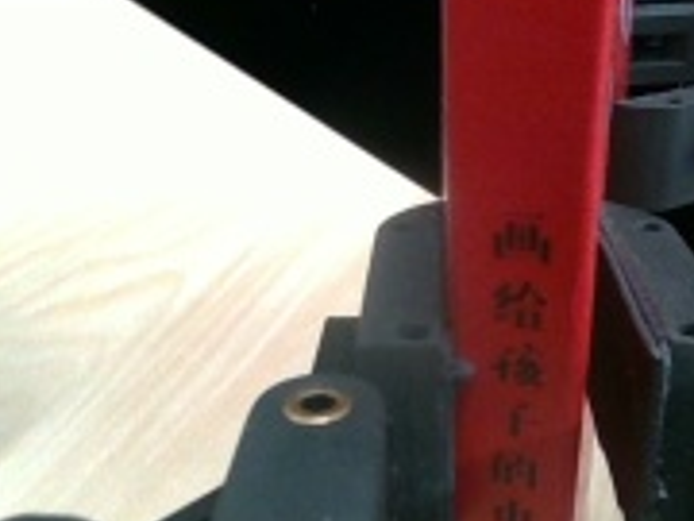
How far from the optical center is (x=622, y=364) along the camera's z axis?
8.0 cm

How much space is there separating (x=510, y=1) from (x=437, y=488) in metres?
0.045

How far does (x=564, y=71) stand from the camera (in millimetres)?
67

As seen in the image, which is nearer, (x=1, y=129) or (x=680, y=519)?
(x=680, y=519)

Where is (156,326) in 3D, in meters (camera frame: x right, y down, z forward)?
(-0.075, 0.026, 0.346)

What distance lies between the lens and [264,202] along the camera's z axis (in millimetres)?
445

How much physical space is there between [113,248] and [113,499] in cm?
12.3

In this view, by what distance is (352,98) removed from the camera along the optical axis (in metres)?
1.239

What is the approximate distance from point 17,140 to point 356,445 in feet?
1.216

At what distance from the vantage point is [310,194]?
18.39 inches

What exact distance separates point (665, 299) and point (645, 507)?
2.0cm

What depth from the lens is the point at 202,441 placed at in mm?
311

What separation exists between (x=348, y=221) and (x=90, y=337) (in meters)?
0.173

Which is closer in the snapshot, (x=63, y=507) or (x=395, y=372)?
(x=395, y=372)

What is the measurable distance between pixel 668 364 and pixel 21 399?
263 millimetres

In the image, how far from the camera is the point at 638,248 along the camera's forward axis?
0.089 m

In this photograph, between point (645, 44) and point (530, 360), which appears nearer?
point (530, 360)

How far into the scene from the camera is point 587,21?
64mm

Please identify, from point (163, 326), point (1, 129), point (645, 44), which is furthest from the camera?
point (1, 129)

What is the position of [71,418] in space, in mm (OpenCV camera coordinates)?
(-92, 53, 297)

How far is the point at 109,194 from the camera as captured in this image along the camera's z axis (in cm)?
39.6

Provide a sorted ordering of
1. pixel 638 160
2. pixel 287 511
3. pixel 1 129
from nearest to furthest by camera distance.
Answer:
pixel 287 511
pixel 638 160
pixel 1 129

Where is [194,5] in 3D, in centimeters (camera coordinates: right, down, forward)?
(-23.7, -40.4, 134.2)
